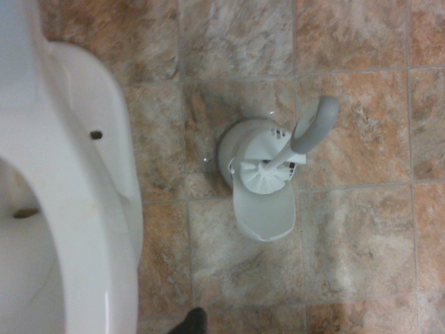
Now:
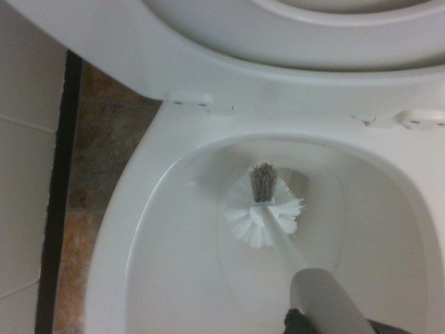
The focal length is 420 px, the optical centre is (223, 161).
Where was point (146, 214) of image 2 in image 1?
out of view
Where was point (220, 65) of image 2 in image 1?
out of view
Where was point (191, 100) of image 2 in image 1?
out of view
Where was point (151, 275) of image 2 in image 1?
out of view
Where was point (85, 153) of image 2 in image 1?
out of view
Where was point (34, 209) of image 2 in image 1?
out of view
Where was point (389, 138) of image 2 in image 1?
out of view
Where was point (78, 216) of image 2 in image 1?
out of view
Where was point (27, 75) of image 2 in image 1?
out of view
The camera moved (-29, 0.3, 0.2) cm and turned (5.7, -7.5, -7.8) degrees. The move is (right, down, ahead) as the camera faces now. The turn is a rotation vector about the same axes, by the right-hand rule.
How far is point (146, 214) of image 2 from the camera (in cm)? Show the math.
In image 1: out of view, so can't triangulate
Depth by eye ≈ 37.4 cm
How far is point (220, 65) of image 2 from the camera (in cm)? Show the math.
In image 1: out of view, so can't triangulate
Depth by eye ≈ 25.2 cm
